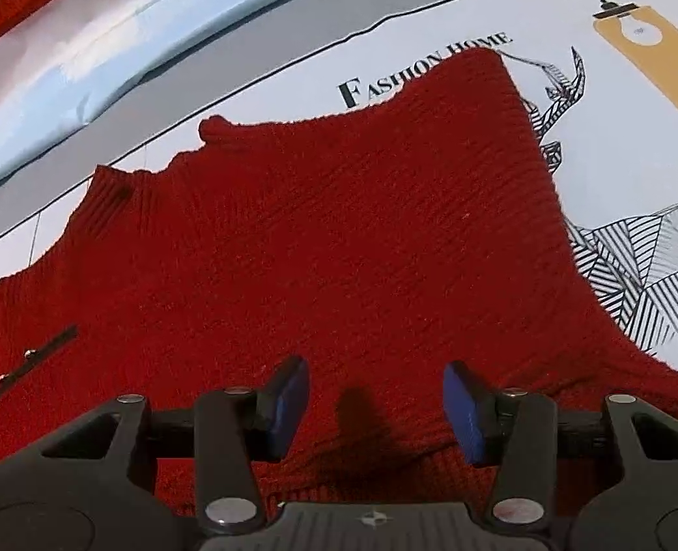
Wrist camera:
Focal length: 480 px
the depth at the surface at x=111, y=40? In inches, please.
I'd estimate 19.2in.

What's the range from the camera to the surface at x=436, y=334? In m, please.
I'd estimate 0.196m.

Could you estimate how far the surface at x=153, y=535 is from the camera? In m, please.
Depth: 0.052m.

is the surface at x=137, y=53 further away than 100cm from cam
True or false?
False.

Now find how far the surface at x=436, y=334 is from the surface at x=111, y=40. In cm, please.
About 52.5cm apart.

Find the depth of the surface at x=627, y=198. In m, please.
Its depth is about 0.210m.

